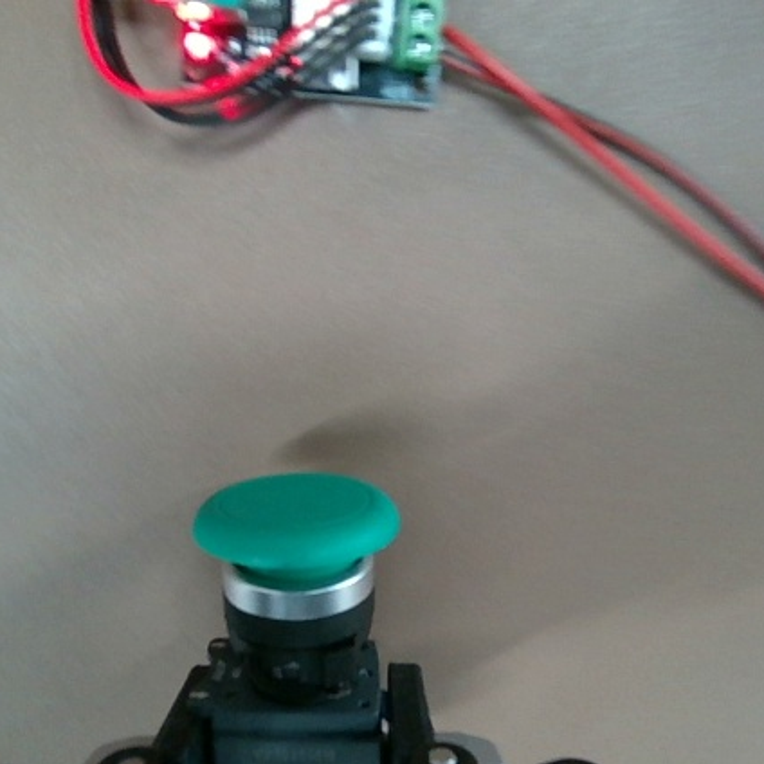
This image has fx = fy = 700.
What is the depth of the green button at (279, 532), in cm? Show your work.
Actual size ≈ 3.7 cm
Edges: (193, 532), (397, 532)
Apparent size = 397 − 193 = 204 px
Depth = focal length × actual size / apparent size = 700 × 3.7 / 204 = 12.7 cm
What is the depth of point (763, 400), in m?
0.163
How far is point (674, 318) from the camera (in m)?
0.156
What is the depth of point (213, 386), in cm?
15.5
